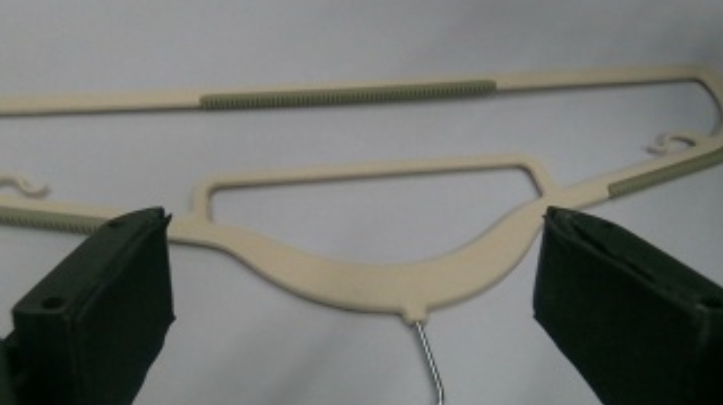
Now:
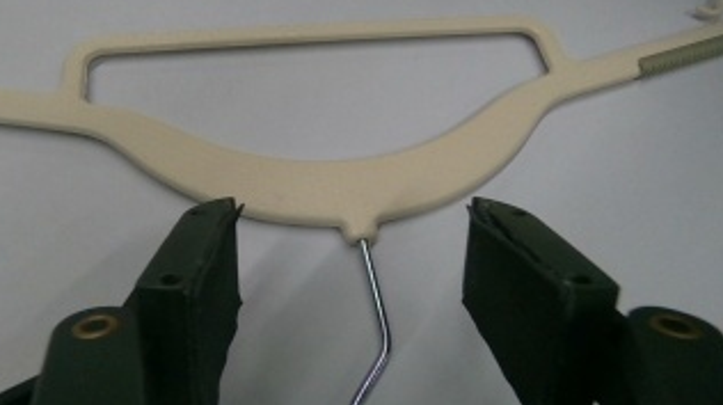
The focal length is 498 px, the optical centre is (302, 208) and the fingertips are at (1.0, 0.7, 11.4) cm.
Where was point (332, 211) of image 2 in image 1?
[395, 301]
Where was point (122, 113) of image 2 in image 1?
[238, 230]
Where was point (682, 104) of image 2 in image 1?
[644, 219]
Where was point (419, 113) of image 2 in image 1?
[450, 227]
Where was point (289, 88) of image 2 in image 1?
[354, 210]
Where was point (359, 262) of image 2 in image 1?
[415, 338]
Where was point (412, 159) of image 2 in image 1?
[449, 262]
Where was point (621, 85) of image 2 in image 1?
[596, 205]
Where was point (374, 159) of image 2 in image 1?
[420, 262]
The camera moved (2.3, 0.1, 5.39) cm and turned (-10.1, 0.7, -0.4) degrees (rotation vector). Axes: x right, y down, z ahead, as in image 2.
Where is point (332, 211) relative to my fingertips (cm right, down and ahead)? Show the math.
In image 1: (395, 301)
Lens distortion: small
Corrected for the turn = (395, 301) rotated by (10.1, -0.7, 0.4) degrees = (387, 213)
Disparity in x = 387 − 332 = 55 px
Pixels from centre = 387 − 302 = 85 px
Depth = (focal length × move right − pixels from centre × move ahead) / disparity = (498 × 2.3 − 85 × 5.39) / 55 = (1145.4 − 458.15) / 55 = 687.25 / 55 = 12.5 cm
Right of the camera = (x − centre x) × depth / focal length = (332 − 302) × 12.5 / 498 = 0.8 cm
Down from the camera = (y − centre y) × depth / focal length = (211 − 208) × 12.5 / 498 = 0.1 cm
From the fingertips = (right, down, depth) − fingertips = (0.8, 0.1, 12.5) − (1.0, 0.7, 11.4) = (-0.2, -0.6, 1.1) cm
If I closed now, would that point be between the fingertips? maybe
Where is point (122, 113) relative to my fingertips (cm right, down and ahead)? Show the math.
In image 1: (238, 230)
Lens distortion: small
Corrected for the turn = (238, 230) rotated by (10.1, -0.7, 0.4) degrees = (231, 141)
Disparity in x = 231 − 122 = 109 px
Pixels from centre = 231 − 302 = -71 px
Depth = (focal length × move right − pixels from centre × move ahead) / disparity = (498 × 2.3 − (-71) × 5.39) / 109 = (1145.4 − (-382.69)) / 109 = 1528.09 / 109 = 14.0 cm
Right of the camera = (x − centre x) × depth / focal length = (122 − 302) × 14.0 / 498 = -5.1 cm
Down from the camera = (y − centre y) × depth / focal length = (113 − 208) × 14.0 / 498 = -2.7 cm
From the fingertips = (right, down, depth) − fingertips = (-5.1, -2.7, 14.0) − (1.0, 0.7, 11.4) = (-6.1, -3.4, 2.6) cm
If I closed now, would that point be between the fingertips? no
